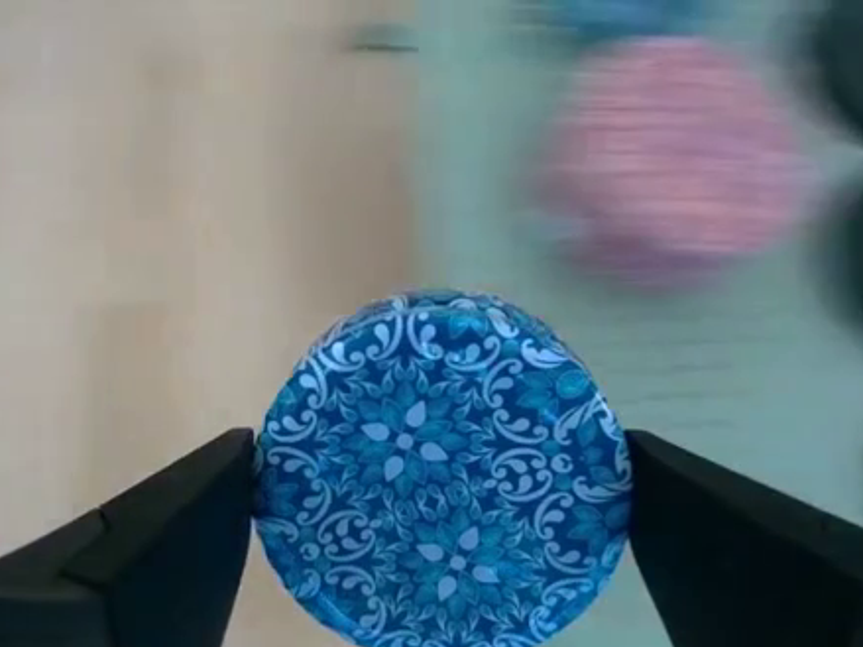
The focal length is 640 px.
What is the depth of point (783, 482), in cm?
17.7
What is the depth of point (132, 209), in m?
0.302
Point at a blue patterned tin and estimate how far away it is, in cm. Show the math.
Position in the image: (443, 490)
Edge pixels: (257, 472), (631, 483)
Size in pixels = sqrt((631 - 257)**2 + (483 - 472)**2) = 374 px
True size ~ 5.7 cm
Depth = focal length * true size / size in pixels = 640 * 5.7 / 374 = 9.8 cm
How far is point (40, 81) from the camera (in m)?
0.308
